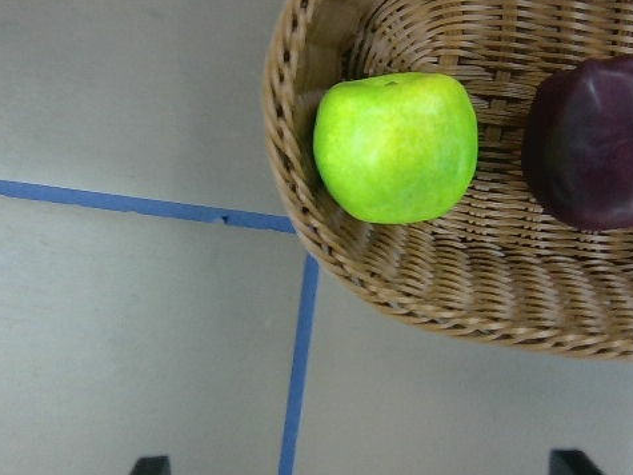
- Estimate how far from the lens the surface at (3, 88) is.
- 38.6 cm
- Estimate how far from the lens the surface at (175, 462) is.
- 43.3 cm
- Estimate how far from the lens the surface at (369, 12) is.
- 34.2 cm
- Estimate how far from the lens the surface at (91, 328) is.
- 41.5 cm
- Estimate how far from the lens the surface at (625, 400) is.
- 41.8 cm
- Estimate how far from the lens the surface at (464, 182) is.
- 31.2 cm
